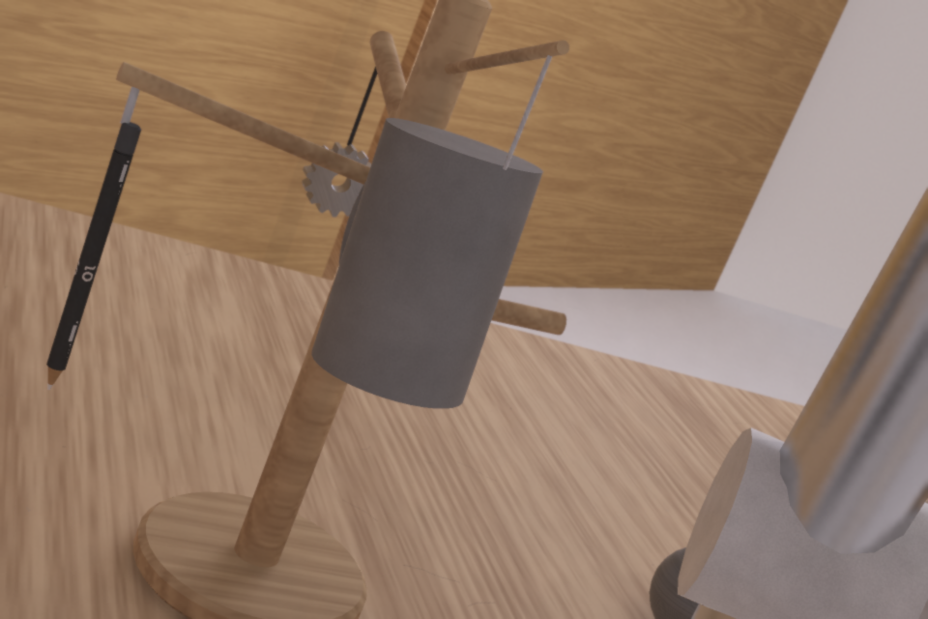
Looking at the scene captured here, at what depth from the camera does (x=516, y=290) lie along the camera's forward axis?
4.819 meters

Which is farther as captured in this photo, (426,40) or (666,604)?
(666,604)

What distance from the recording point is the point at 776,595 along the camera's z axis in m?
0.534

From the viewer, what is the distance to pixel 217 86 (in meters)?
3.469

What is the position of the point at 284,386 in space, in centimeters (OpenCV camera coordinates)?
(-11.8, 5.1, 91.6)

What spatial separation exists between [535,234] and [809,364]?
135.6 cm

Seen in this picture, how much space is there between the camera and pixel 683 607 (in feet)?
2.505

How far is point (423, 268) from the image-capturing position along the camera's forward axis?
522 mm

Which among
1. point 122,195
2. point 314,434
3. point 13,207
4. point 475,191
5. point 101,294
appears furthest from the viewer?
point 122,195

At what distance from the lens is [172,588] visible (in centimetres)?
63.0

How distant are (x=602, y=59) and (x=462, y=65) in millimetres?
4098

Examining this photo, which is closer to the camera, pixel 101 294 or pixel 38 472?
pixel 38 472

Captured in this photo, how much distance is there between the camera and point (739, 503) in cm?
53.1

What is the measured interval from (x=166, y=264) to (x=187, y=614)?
0.460m

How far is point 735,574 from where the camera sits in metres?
0.534

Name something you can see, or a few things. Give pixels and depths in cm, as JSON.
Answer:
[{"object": "pen", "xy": [93, 250], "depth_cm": 58.8}]

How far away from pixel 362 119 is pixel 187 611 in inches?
131.71

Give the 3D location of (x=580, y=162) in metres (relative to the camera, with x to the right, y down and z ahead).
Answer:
(0.401, -0.508, 4.777)
